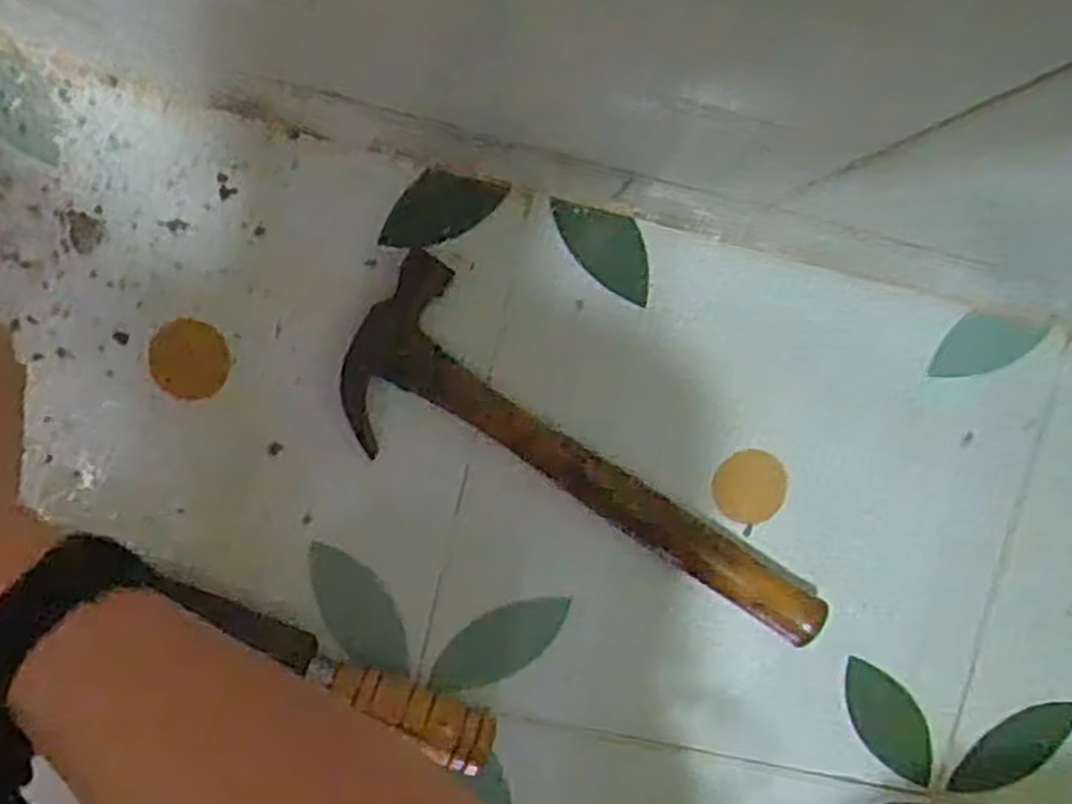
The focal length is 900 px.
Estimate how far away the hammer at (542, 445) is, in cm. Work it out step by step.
Opposite edges: (398, 274), (812, 641)
Real size across the view ≈ 28.9 cm
Apparent size = √((812 − 398)² + (641 − 274)²) = 553 px
Depth = focal length × real size ÷ apparent size = 900 × 28.9 ÷ 553 = 47.0 cm
